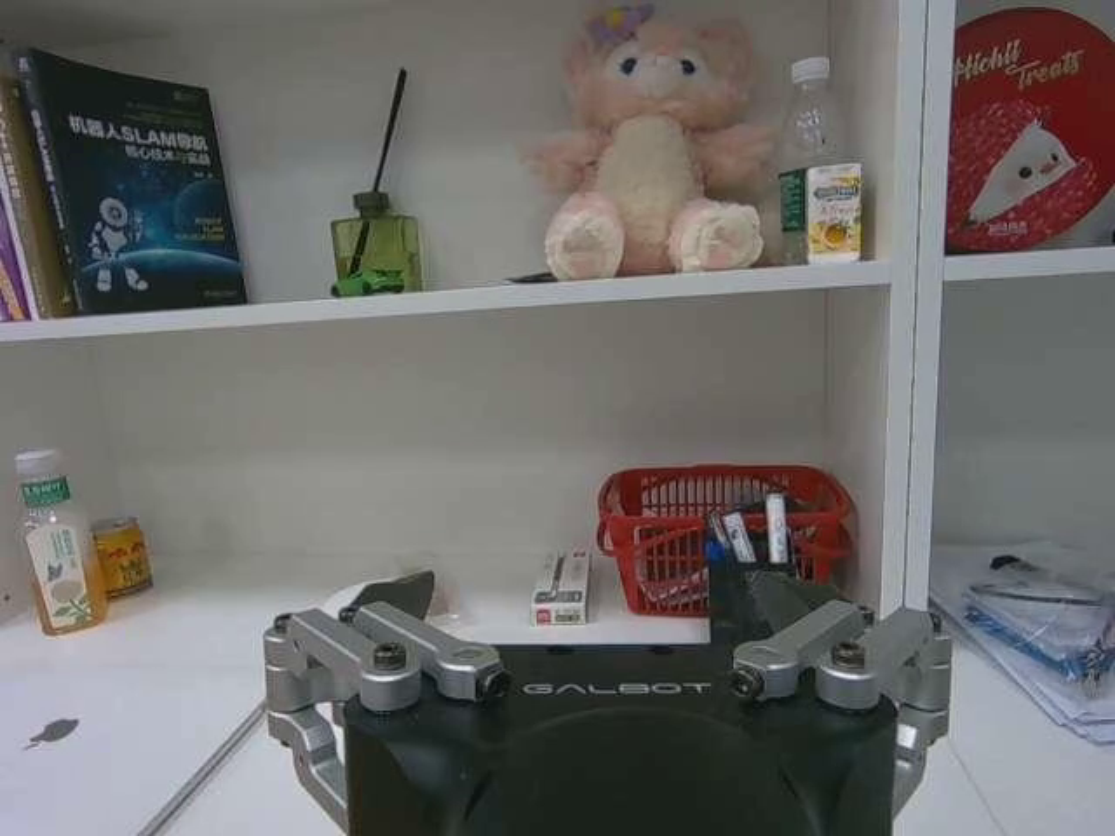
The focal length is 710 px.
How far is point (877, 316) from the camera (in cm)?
59.7
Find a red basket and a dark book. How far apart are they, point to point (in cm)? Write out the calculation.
Red basket: at (648, 544), depth ≈ 70.0 cm
Dark book: at (133, 175), depth ≈ 76.7 cm
Difference in the image plane ≈ 68.1 cm
Depth difference = 76.7 - 70.0 = 6.7 cm
Total distance = √(difference in the image plane² + depth difference²) = √(68.1² + 6.7²) = 68.4 cm
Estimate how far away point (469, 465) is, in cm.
91.4
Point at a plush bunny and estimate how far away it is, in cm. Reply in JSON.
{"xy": [659, 143], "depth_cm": 68.0}
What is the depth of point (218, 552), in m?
1.000
